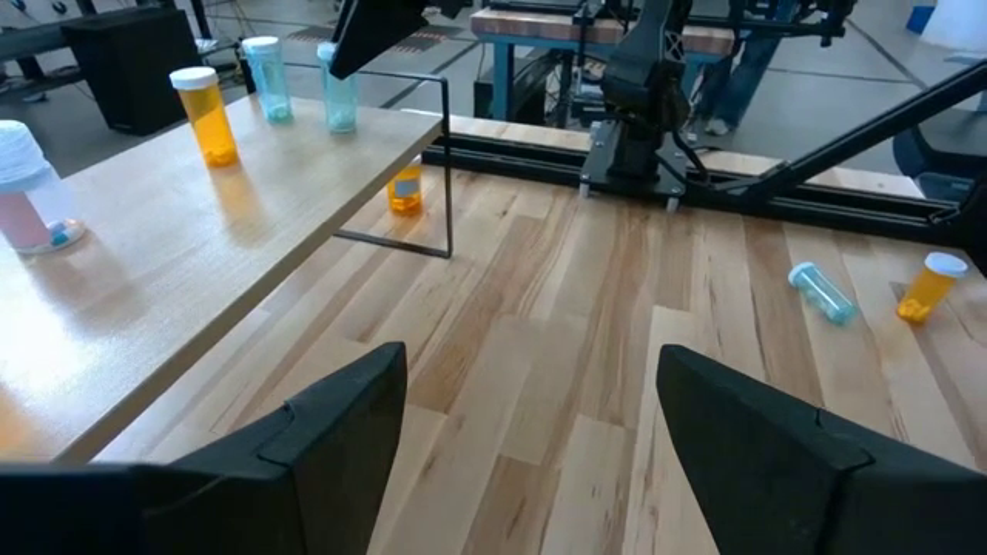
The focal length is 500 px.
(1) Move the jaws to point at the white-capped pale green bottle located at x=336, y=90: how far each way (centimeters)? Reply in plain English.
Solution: 13.6 cm to the left and 6.3 cm up should do it.
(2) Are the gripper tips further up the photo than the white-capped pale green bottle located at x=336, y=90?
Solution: No.
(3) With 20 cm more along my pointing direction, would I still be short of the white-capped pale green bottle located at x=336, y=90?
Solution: yes
